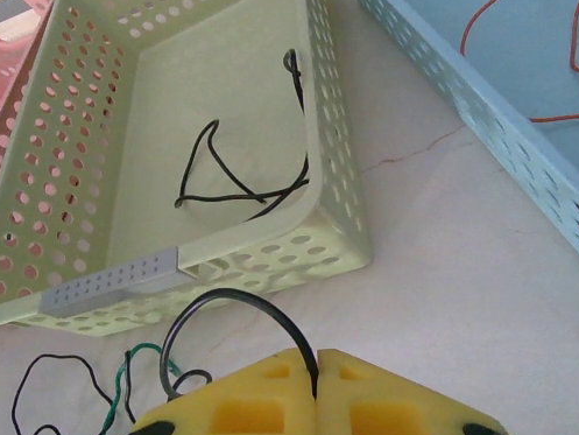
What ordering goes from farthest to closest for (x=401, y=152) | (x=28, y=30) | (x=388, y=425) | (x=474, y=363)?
1. (x=28, y=30)
2. (x=401, y=152)
3. (x=474, y=363)
4. (x=388, y=425)

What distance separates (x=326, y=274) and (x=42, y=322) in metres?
0.158

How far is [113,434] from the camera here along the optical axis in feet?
0.872

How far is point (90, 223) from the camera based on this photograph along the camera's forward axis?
32.5 centimetres

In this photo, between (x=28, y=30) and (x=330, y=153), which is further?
(x=28, y=30)

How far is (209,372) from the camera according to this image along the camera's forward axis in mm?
252

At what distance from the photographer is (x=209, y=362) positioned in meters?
0.254

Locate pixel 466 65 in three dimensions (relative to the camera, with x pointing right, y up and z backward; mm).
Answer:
(62, 53, -155)

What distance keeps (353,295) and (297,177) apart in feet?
0.259

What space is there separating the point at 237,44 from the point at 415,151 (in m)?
0.188

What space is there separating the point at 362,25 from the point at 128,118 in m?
0.209

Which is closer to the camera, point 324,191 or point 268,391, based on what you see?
point 268,391

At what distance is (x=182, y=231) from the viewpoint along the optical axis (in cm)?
30.4

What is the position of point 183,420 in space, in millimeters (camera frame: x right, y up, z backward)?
(-15, -29, -66)

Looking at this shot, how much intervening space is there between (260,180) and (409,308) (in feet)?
0.411

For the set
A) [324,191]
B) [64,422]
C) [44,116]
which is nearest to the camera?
[324,191]

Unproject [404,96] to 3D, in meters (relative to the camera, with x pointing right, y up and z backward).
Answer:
(0.068, 0.071, -0.265)

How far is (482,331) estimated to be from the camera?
0.193m

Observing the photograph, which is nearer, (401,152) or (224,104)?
(401,152)

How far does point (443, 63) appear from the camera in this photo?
0.567 feet

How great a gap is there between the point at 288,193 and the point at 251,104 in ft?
0.295

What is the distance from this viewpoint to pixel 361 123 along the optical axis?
0.893 feet

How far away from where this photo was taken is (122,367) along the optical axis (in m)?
0.279
